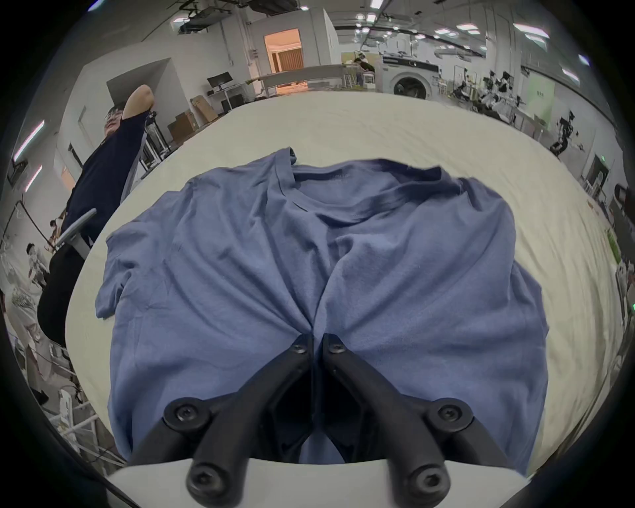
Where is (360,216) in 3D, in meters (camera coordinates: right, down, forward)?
(0.052, -0.046, 0.221)

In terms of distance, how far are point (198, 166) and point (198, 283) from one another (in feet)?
0.917

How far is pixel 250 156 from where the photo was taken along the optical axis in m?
0.300

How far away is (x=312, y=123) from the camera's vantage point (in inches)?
14.89

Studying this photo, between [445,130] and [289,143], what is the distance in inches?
15.87

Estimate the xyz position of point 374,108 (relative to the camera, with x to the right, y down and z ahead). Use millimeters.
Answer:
(175, -451, 446)

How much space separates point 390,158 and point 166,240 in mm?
352

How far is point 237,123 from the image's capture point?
1.583ft

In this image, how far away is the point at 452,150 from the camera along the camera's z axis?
0.276 metres

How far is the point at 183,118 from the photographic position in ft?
9.825

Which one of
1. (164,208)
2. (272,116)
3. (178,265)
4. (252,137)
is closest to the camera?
(178,265)

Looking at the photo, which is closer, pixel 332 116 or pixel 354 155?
pixel 354 155

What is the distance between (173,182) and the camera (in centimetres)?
29.8

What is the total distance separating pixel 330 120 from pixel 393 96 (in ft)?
1.701

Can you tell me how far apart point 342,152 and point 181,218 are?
10.59 inches

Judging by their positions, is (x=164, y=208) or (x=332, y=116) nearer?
(x=164, y=208)

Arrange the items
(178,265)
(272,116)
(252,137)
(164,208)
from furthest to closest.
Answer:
(272,116) → (252,137) → (164,208) → (178,265)

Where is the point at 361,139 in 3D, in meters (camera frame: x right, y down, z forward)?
(0.081, -0.213, 0.299)

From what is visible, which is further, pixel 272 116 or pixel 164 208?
pixel 272 116

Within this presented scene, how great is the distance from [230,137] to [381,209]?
43.5 centimetres

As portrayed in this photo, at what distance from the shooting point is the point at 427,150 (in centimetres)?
27.1

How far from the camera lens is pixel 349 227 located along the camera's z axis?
0.219 metres

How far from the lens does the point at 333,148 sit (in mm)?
281
